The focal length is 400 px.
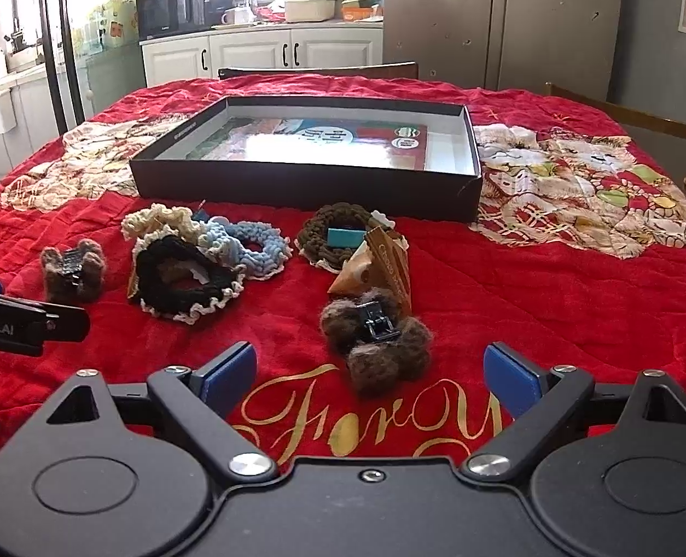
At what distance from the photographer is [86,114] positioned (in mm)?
1742

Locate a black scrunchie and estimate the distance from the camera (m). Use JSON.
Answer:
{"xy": [183, 278], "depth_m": 0.260}

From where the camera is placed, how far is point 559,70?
1.227 m

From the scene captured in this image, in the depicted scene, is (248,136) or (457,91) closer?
(248,136)

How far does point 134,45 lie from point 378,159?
2.294m

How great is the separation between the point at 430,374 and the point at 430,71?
1.440m

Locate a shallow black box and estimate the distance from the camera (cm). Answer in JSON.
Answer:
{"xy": [298, 188], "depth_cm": 32.3}

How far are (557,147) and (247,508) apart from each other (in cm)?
51.8

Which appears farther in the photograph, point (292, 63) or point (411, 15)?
point (292, 63)

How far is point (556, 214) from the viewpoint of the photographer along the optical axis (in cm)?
31.2

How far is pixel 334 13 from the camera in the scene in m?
1.746

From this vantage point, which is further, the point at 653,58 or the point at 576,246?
the point at 653,58

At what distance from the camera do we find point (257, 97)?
1.619 ft

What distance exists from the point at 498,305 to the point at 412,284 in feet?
0.185

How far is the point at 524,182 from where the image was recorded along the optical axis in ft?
1.157

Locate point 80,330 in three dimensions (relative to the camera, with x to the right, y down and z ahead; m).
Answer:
(-0.145, 0.031, 0.190)

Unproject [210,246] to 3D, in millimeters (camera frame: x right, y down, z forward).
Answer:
(-87, -20, 257)

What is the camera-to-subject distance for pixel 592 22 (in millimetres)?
1073

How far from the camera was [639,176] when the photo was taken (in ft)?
1.251
